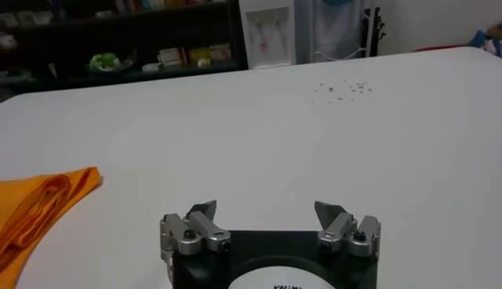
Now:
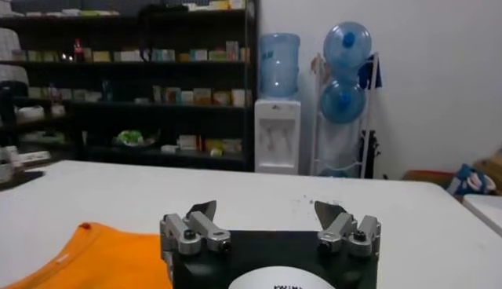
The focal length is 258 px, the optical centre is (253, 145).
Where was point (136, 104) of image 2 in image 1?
[97, 19]
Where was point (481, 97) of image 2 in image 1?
out of view
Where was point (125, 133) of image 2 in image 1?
[97, 58]
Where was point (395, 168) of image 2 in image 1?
[402, 48]
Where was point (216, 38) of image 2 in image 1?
out of view
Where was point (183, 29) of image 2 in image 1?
out of view
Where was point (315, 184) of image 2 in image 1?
[332, 70]
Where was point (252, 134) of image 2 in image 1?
[240, 35]
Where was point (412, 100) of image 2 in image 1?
out of view
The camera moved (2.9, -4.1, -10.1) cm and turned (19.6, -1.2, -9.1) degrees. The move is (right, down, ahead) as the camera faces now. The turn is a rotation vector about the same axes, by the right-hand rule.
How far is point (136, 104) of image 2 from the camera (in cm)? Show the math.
Match in image 1: (97, 19)
Lens distortion: small
Corrected for the turn = (97, 19) rotated by (-19.6, 1.2, 9.1) degrees = (133, 97)
Shift in y = 97 − 104 = -7 px, too small to triangulate
Depth by eye ≈ 195.1 cm
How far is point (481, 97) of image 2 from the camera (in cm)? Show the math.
Match in image 1: out of view, so can't triangulate
Depth by eye ≈ 174.1 cm
